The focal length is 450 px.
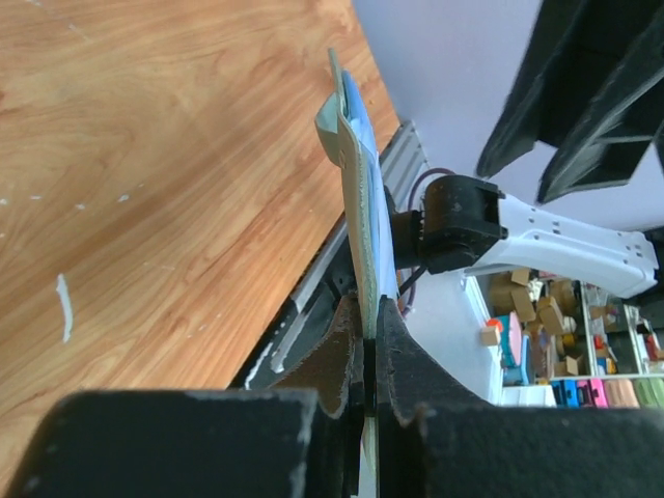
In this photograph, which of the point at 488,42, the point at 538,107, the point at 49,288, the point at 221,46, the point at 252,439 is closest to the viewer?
the point at 252,439

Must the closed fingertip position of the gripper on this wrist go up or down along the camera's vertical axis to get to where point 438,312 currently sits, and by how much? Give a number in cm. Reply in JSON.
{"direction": "down", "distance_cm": 7.9}

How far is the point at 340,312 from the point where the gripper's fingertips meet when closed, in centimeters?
2.4

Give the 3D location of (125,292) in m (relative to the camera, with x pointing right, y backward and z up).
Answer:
(-0.116, -0.264, -0.024)

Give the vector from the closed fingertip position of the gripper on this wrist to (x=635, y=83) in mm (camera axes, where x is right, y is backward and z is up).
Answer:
(111, -23, 87)

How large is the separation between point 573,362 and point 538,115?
453.8 cm

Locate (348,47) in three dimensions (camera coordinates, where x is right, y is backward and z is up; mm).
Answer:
(22, -575, 258)

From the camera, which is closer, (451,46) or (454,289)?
(451,46)

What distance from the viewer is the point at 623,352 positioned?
12.930 ft

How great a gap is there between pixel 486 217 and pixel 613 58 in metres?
0.235

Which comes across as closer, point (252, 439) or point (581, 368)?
point (252, 439)

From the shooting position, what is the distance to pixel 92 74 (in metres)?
0.273

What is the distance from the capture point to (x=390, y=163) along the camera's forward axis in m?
0.627

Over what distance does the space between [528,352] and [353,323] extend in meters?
4.376

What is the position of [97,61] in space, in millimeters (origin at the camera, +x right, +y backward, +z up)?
(-137, -276, 110)

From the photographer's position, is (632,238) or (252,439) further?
(632,238)

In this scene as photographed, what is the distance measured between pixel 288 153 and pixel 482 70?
0.387m

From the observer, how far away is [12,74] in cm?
23.6

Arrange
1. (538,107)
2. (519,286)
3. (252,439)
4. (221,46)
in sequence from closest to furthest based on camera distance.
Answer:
1. (252,439)
2. (538,107)
3. (221,46)
4. (519,286)

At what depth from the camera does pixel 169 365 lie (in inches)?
10.95

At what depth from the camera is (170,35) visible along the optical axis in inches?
12.92

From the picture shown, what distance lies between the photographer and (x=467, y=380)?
0.737m

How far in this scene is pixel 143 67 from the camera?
0.995 ft

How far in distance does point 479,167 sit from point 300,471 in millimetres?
179

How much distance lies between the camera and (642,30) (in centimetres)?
18.8

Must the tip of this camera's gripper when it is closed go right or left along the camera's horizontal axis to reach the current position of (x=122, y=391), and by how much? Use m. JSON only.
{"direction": "left", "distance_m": 0.029}

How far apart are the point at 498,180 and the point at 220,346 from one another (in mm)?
577
